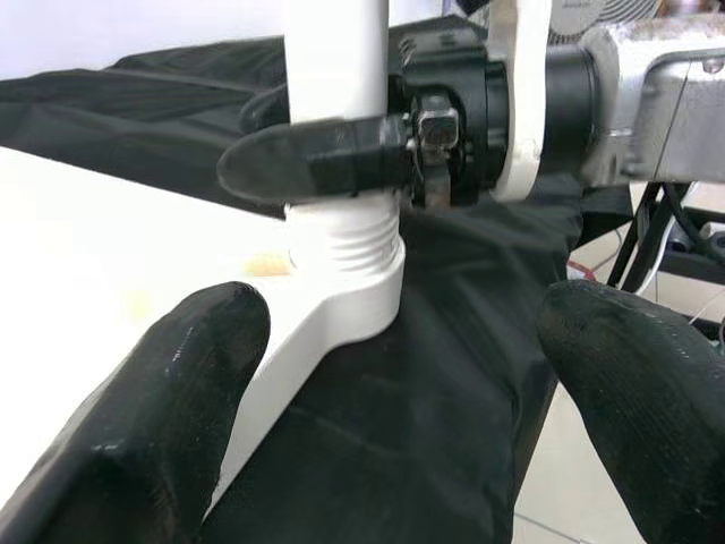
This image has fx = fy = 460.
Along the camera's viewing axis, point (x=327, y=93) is 16.4 cm out.
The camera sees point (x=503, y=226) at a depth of 32.2 cm.
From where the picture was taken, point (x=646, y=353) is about 6.9 cm away.
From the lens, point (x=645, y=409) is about 6.7 cm away.
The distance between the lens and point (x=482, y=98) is 15.2 cm.
